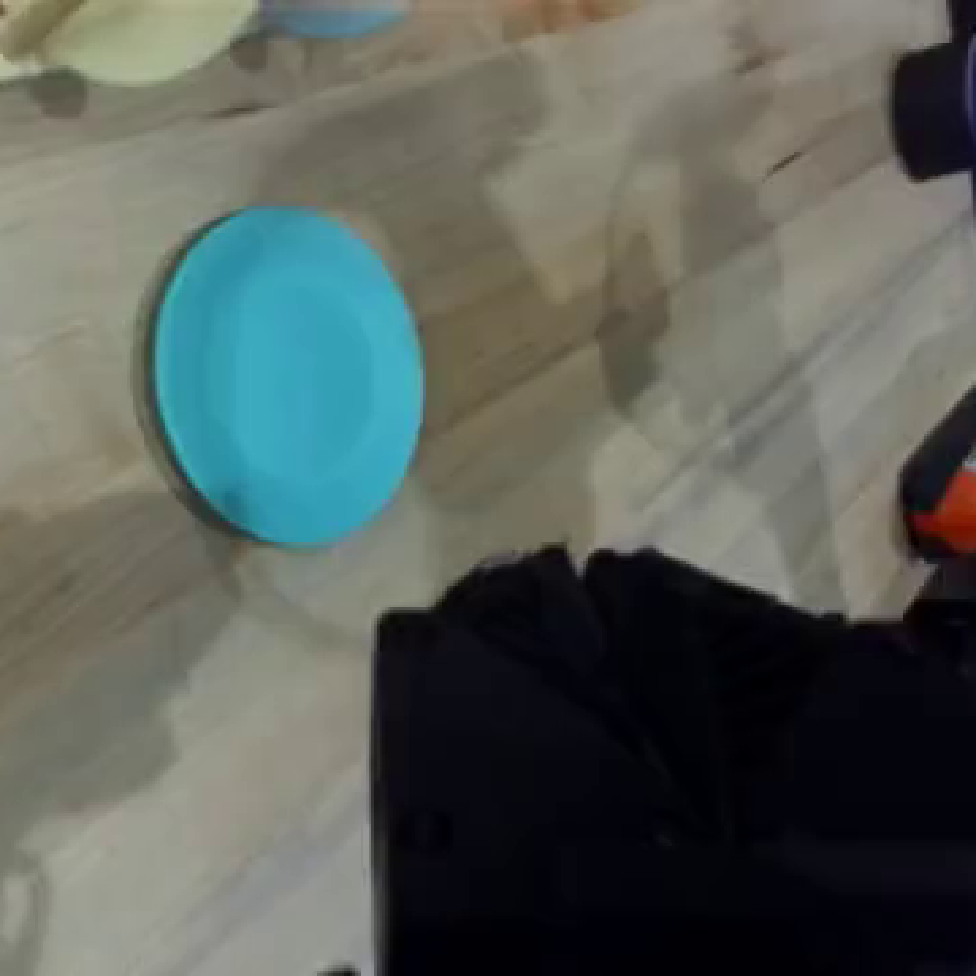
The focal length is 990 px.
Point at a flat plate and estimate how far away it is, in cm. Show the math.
Location: (288, 378)
Edges: (279, 207), (279, 546)
Size in the image = 546 − 207 = 339 px
Physical size ≈ 11.4 cm
Distance from the camera = focal length × physical size ÷ size in the image = 990 × 11.4 ÷ 339 = 33.3 cm
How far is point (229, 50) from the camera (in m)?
0.33
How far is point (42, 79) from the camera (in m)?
0.28
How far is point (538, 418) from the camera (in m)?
0.44
